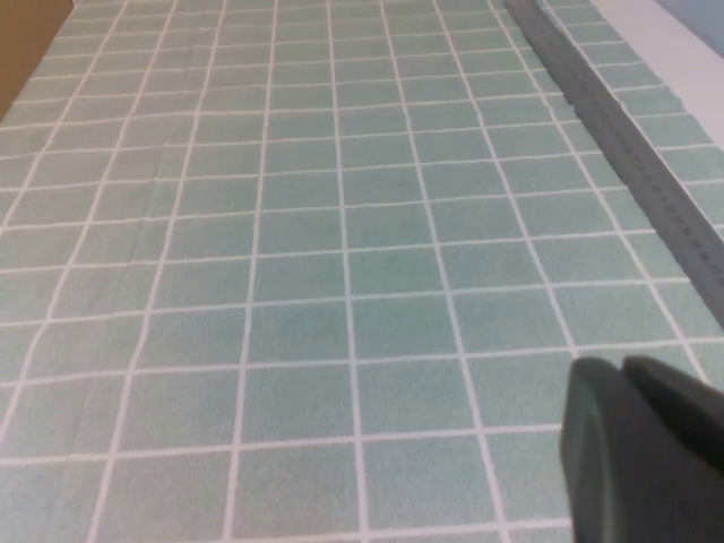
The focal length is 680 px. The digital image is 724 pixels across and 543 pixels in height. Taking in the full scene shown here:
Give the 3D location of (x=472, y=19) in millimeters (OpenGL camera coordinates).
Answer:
(104, 232, -598)

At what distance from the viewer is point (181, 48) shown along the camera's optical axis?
0.577 meters

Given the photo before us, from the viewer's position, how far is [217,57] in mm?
560

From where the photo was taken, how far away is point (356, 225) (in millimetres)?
379

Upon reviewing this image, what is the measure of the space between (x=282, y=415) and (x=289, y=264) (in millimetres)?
99

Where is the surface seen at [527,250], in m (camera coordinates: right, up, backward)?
(0.092, 0.019, -0.357)

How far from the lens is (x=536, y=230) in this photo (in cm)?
37.0

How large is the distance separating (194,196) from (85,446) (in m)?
0.178

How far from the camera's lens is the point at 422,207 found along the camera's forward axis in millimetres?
390

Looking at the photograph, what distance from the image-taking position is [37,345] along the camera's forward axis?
1.044 ft

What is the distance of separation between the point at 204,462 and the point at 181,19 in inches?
19.11

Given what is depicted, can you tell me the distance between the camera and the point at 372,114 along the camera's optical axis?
476mm

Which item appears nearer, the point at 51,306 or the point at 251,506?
the point at 251,506

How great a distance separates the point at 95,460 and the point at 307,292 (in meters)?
0.123

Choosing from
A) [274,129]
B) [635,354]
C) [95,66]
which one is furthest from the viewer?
[95,66]

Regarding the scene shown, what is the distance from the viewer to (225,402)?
0.288 metres

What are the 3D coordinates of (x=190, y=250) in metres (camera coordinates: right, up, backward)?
(-0.087, 0.019, -0.368)

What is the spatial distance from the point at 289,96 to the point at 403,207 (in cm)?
16.4

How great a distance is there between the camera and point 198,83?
1.723ft

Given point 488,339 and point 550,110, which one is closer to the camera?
point 488,339

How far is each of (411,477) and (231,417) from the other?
7.8cm

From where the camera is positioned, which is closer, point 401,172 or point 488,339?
point 488,339

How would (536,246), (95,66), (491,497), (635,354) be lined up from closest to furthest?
1. (491,497)
2. (635,354)
3. (536,246)
4. (95,66)
